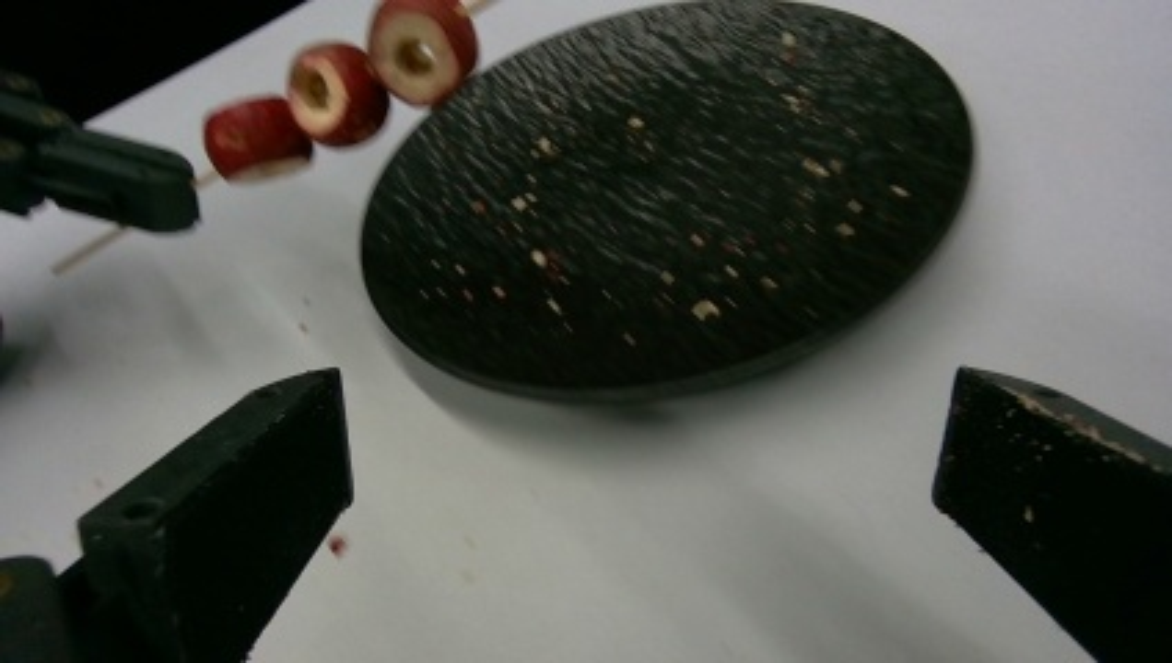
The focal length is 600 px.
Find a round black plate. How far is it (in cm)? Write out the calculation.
Pixel: (673, 191)
Endpoints: (364, 261), (971, 139)
Size in the image = sqrt((971 - 364)**2 + (261 - 139)**2) = 619 px
Real size ~ 19.8 cm
Depth = focal length * real size / size in the image = 600 * 19.8 / 619 = 19.2 cm
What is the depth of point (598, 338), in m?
0.176
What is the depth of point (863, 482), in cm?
14.7
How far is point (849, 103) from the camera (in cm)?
20.7
